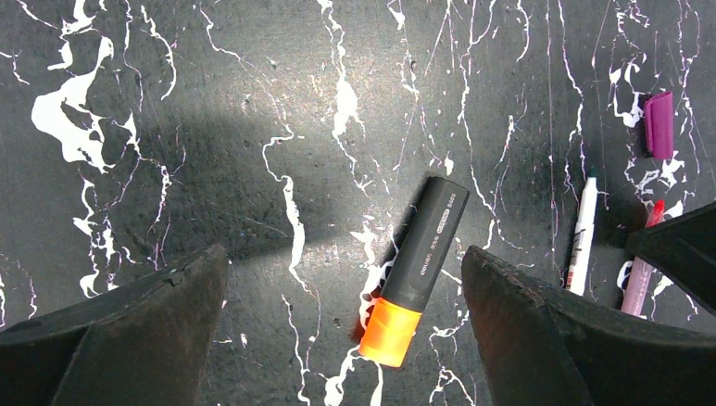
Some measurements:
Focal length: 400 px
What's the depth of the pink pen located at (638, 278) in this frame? 0.277 m
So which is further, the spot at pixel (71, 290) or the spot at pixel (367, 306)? the spot at pixel (367, 306)
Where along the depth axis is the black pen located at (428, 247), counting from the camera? 0.217 m
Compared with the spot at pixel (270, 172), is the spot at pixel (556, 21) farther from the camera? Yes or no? yes
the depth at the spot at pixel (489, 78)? 0.226 m
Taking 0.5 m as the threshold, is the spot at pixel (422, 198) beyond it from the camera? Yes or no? no
